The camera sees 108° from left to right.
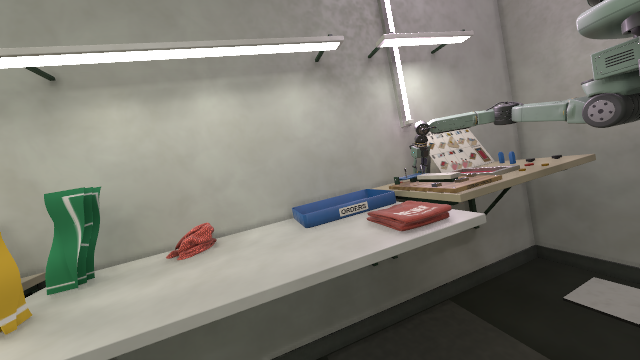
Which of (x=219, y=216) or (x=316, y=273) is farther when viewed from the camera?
(x=219, y=216)

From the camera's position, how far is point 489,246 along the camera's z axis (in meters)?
1.689

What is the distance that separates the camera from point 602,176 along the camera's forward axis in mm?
1403

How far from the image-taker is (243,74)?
1.198 m

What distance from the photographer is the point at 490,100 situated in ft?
5.573

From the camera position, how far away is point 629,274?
1.376 m

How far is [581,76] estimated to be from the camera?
139.6cm

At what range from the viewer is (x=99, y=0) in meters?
1.023

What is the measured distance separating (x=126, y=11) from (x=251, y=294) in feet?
4.459

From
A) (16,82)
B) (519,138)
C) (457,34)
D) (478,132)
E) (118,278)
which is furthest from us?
(519,138)

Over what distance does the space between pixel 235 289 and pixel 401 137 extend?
4.209ft

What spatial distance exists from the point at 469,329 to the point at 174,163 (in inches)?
69.74

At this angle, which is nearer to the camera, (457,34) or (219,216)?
(219,216)

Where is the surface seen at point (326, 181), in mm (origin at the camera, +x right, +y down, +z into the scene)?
(37, 9, 1327)

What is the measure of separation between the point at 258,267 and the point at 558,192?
6.824 ft

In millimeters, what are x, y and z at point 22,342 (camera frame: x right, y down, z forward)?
(-655, 358, 512)

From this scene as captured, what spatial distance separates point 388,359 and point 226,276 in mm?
1056

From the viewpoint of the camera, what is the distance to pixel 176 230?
3.628 feet

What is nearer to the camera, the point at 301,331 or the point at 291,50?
the point at 291,50

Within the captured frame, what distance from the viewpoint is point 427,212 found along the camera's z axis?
0.725 m

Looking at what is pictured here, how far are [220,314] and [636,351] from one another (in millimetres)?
1696

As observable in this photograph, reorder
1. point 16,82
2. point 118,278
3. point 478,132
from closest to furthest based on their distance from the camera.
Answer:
point 118,278 < point 16,82 < point 478,132

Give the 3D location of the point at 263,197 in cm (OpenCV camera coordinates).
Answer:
(-29.8, 9.2, 122.4)
